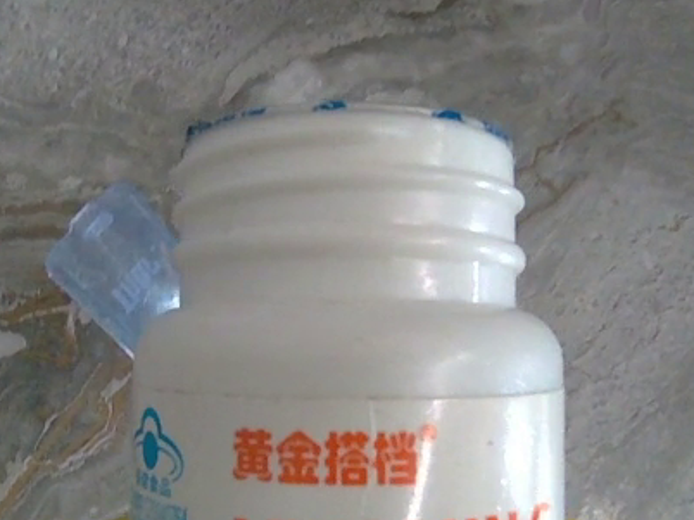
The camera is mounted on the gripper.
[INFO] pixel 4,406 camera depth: 0.17 meters.
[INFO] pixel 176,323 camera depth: 0.06 meters.
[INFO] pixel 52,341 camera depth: 0.18 meters.
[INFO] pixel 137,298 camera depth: 0.16 meters.
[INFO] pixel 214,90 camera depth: 0.23 meters.
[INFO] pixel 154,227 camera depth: 0.16 meters.
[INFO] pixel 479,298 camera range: 0.06 meters.
